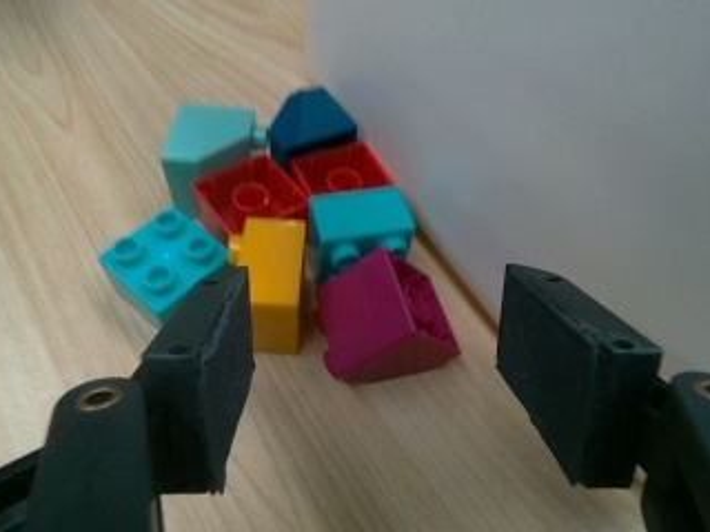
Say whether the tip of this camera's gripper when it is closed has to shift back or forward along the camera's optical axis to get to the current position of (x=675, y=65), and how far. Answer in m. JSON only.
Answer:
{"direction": "back", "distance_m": 0.027}

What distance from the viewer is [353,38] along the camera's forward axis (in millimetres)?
175

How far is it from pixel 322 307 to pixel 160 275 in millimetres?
52

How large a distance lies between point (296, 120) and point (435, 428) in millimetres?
120

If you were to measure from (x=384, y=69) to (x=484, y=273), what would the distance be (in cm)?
7.7

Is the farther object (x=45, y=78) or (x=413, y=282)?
(x=45, y=78)

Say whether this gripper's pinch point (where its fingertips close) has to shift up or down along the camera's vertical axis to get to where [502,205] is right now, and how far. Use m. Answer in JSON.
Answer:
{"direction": "up", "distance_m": 0.024}

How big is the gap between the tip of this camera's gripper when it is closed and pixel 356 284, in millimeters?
38

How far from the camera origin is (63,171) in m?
0.197

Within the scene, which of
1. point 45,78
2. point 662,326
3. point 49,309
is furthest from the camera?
point 45,78

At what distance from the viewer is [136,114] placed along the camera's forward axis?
0.731ft

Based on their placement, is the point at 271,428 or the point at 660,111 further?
the point at 271,428

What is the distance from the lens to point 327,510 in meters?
0.134

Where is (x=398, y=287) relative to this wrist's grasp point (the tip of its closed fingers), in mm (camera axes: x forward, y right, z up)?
(30, 8, 0)

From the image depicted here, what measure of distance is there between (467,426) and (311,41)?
16.7 centimetres

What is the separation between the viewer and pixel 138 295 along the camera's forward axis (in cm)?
14.5

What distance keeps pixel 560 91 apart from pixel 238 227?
106 mm

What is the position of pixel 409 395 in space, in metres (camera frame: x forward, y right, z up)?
(0.156, 0.017, -0.042)

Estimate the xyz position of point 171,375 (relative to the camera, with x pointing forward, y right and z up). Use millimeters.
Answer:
(66, -26, -15)

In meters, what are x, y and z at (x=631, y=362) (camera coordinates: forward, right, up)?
(0.067, 0.038, -0.013)

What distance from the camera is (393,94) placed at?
0.165 meters

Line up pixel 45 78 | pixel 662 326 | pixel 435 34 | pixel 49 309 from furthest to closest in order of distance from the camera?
1. pixel 45 78
2. pixel 49 309
3. pixel 435 34
4. pixel 662 326

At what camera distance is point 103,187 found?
194 millimetres

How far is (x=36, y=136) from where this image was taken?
20.8cm

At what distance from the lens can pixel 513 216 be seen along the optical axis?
133mm

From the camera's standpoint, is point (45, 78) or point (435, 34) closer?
point (435, 34)

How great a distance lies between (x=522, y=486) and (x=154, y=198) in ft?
0.552
